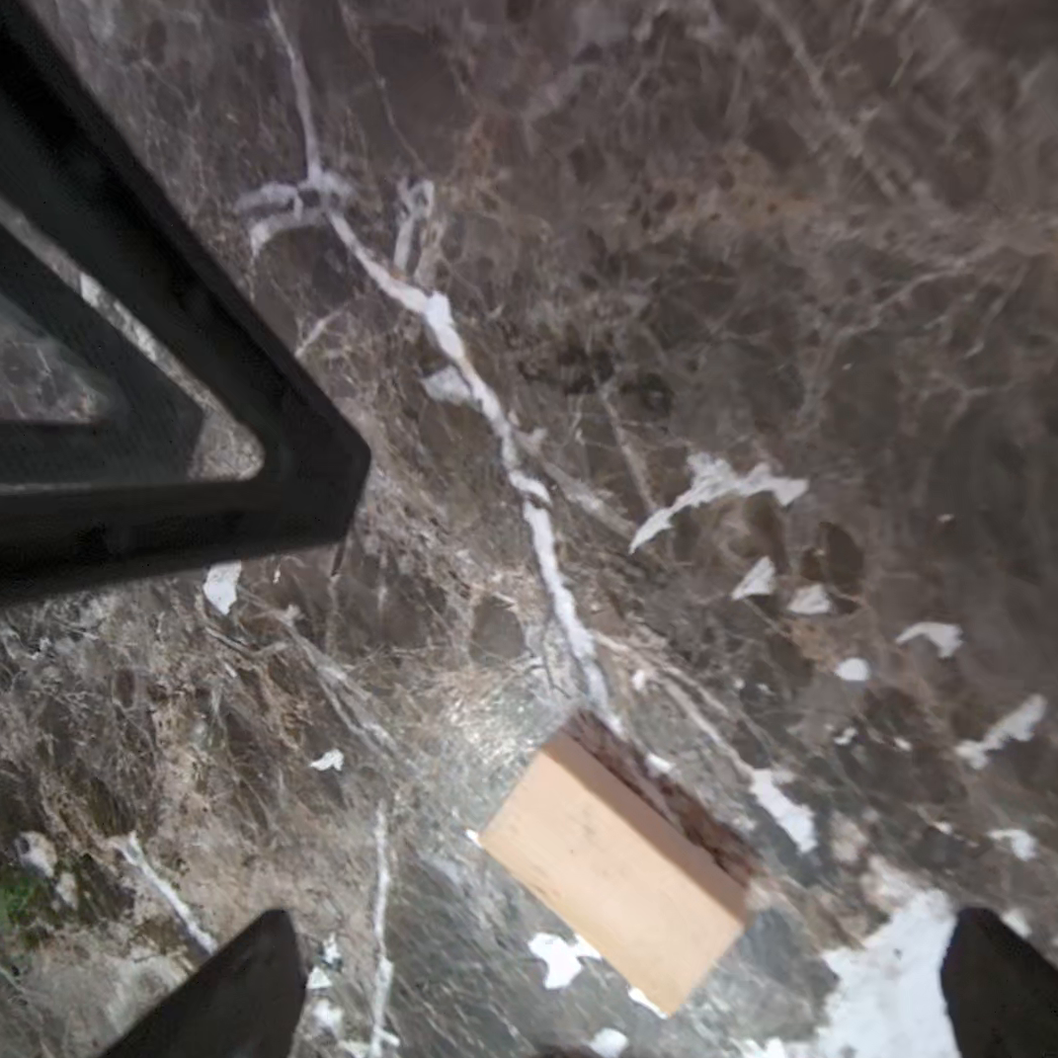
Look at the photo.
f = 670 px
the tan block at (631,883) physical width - 3.2 cm
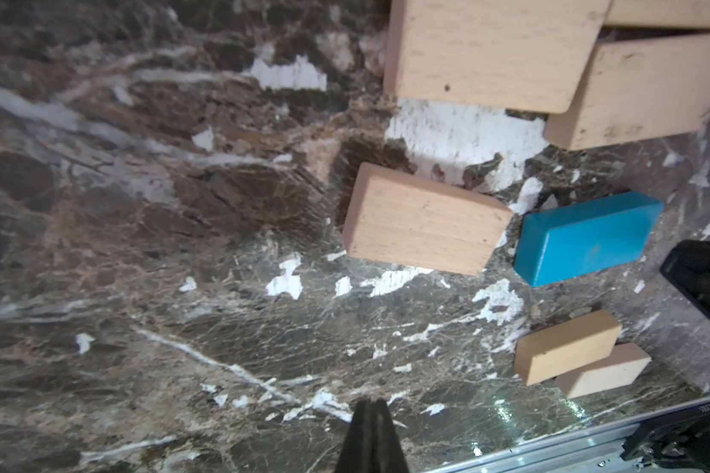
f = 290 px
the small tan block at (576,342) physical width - 3.0 cm
